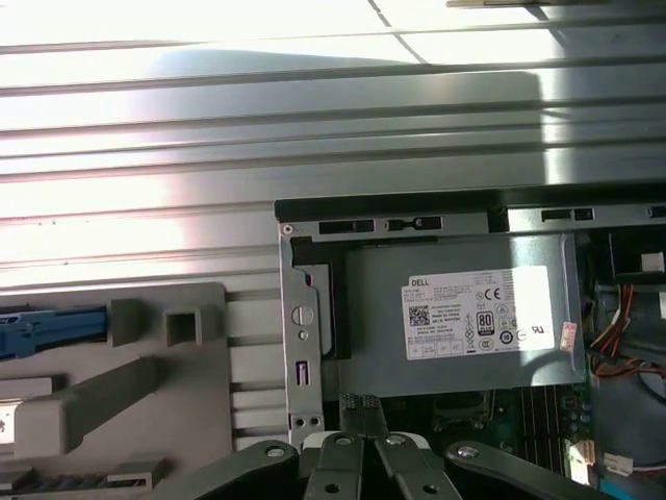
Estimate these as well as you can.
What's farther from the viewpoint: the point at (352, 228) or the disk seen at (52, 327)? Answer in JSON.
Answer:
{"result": "disk seen at (52, 327)"}
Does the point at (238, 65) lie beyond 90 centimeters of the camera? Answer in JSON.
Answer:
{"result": false}
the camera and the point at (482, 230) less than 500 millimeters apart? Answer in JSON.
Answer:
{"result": true}
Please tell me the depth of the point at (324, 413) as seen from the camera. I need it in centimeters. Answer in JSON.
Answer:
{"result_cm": 19.3}
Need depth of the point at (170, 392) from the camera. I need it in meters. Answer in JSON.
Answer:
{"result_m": 0.354}
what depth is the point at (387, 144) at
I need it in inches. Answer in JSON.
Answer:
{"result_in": 14.9}
